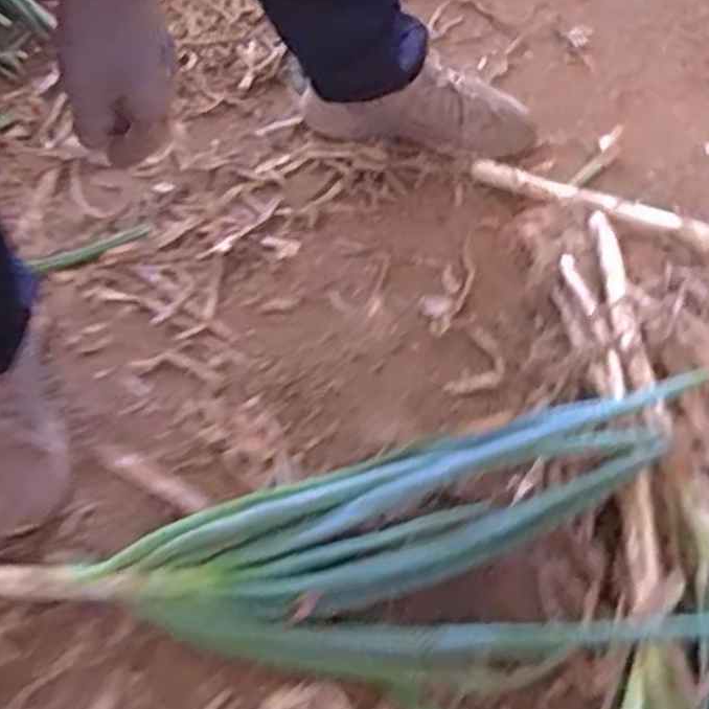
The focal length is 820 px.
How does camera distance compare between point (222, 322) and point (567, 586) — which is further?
point (222, 322)

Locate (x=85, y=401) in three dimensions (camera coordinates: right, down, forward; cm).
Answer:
(-25.6, 4.4, 77.3)

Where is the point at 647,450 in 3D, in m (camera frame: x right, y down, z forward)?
(0.237, 0.077, 0.688)

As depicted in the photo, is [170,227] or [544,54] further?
[544,54]

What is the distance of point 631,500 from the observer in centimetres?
67.6

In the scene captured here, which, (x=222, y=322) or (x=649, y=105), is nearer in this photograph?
(x=222, y=322)

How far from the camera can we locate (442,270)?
0.850 m

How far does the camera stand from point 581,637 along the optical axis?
25.15 inches

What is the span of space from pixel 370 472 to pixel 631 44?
0.665m

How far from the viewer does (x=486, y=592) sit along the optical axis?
2.172ft

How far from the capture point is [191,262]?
84.5cm

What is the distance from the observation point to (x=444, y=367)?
2.602ft

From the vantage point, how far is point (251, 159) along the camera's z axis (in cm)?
92.4

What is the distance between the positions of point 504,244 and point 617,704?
436 millimetres

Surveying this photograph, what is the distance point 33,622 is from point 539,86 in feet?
2.621

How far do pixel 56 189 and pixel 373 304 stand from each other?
0.393 m

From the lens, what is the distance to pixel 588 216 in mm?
819

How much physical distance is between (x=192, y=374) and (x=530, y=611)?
0.366 meters

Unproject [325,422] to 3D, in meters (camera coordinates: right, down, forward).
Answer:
(-0.027, 0.063, 0.767)

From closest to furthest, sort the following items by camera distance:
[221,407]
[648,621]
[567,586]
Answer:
[648,621], [567,586], [221,407]

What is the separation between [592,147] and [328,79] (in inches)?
12.68

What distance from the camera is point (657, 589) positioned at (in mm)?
646

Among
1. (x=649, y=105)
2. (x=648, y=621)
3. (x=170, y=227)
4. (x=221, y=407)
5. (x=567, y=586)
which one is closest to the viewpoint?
(x=648, y=621)
